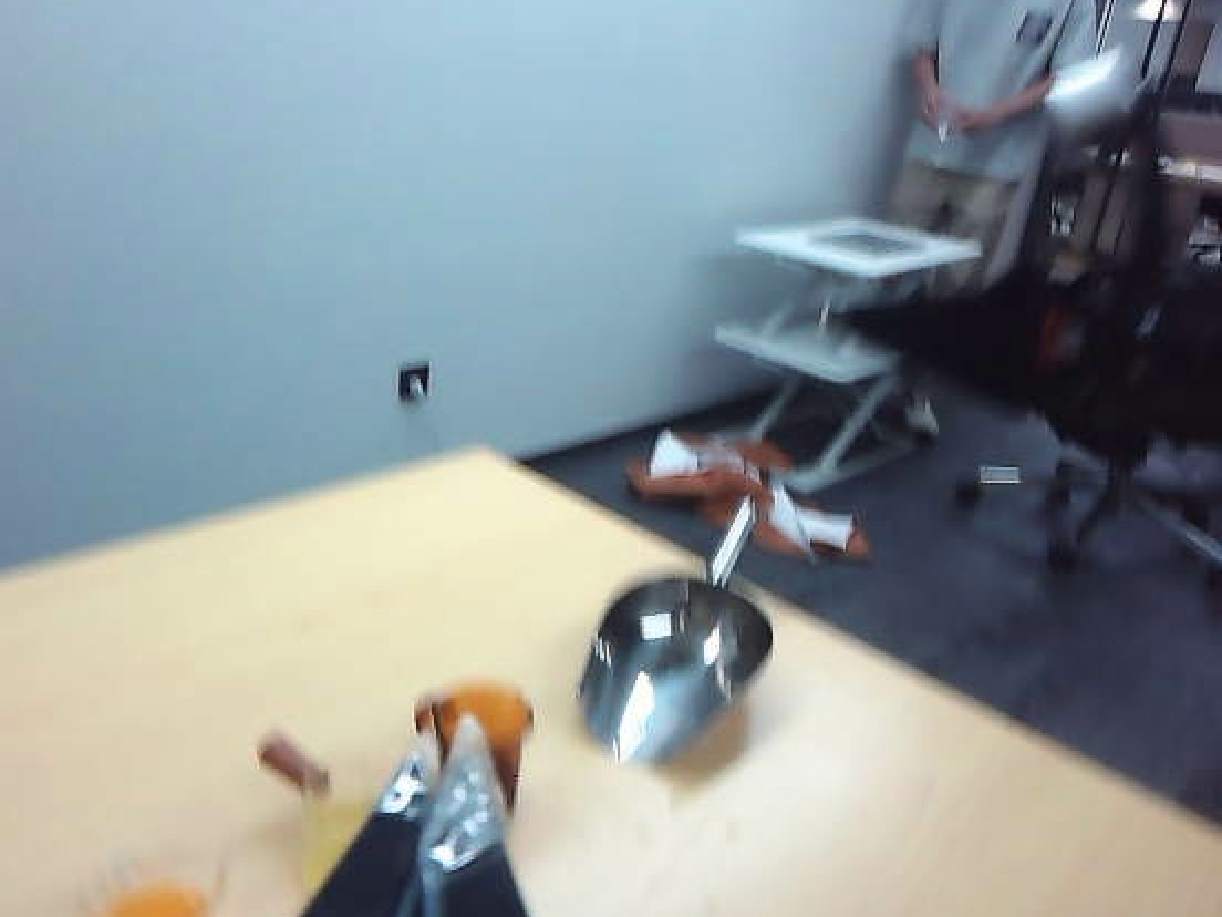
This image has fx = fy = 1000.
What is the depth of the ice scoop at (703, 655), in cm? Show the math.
Physical size ≈ 11.3 cm
Edges: (642, 581), (738, 697)
Size in the image = √((738 − 642)² + (697 − 581)²) = 151 px
Distance from the camera = focal length × physical size / size in the image = 1000 × 11.3 / 151 = 74.8 cm
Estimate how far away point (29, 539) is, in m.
1.93
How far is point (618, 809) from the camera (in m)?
0.61
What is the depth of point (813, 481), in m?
2.96
